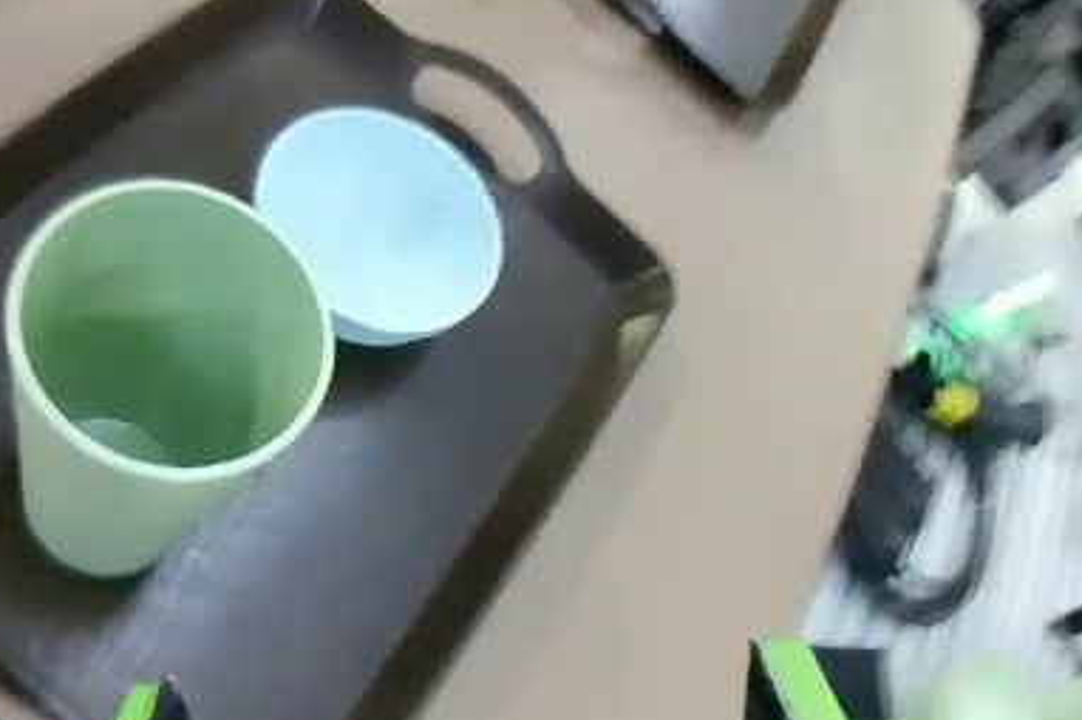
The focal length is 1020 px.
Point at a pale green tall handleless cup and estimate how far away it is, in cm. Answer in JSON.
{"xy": [168, 372], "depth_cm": 36.1}
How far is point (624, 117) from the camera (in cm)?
62.9
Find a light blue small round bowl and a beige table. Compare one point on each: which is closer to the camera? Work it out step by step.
Light blue small round bowl: pixel (378, 222), depth ~ 44.8 cm
Beige table: pixel (746, 454), depth ~ 55.3 cm
Depths: 44.8 < 55.3
Closer: light blue small round bowl
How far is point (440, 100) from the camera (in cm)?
56.1
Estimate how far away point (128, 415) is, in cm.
39.3
